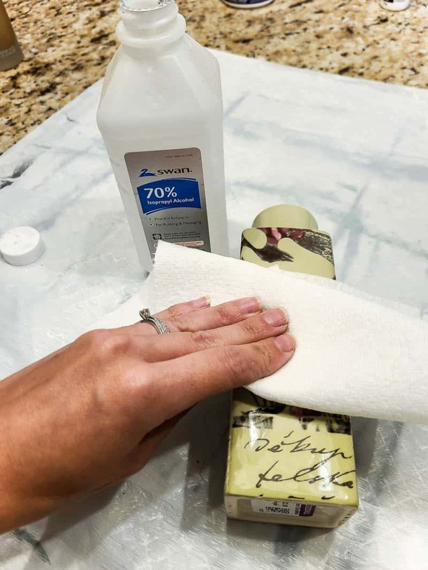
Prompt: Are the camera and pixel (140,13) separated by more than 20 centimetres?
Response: Yes

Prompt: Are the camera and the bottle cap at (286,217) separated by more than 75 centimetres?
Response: No

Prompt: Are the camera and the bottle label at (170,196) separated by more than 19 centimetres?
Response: Yes

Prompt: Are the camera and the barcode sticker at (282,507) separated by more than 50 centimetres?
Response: No

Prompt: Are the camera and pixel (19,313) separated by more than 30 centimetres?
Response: Yes

